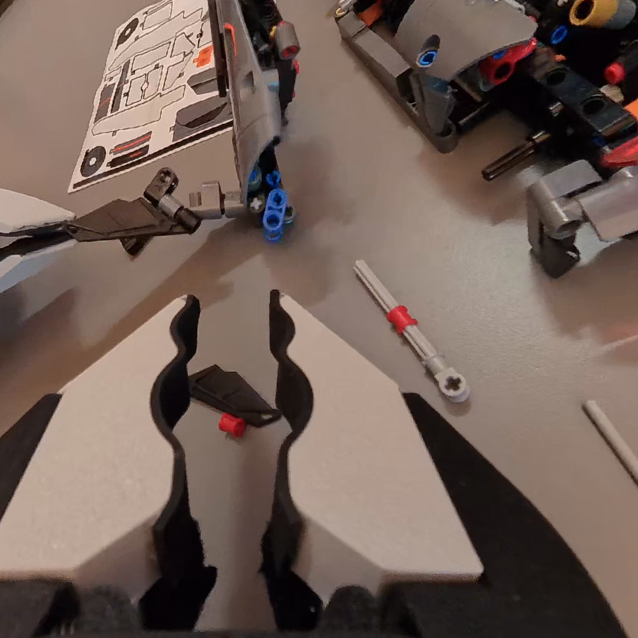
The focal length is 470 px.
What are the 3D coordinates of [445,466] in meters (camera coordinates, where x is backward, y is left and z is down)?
(-0.082, -0.020, 0.025)

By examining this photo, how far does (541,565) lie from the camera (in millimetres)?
69

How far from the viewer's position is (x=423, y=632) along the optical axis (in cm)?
5.8

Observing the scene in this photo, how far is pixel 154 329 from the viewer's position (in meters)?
0.108

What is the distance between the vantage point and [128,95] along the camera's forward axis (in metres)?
0.317

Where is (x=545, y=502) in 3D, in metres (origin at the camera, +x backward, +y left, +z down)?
(-0.138, -0.058, 0.050)

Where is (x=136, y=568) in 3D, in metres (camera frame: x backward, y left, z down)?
(-0.063, 0.027, 0.036)

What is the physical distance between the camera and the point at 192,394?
19.1cm

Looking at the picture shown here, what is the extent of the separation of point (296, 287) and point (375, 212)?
0.043 m

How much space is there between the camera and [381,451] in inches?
3.27

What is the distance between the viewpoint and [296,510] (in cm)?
7.0

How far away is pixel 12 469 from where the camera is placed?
2.67 inches

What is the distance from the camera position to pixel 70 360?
0.235 metres
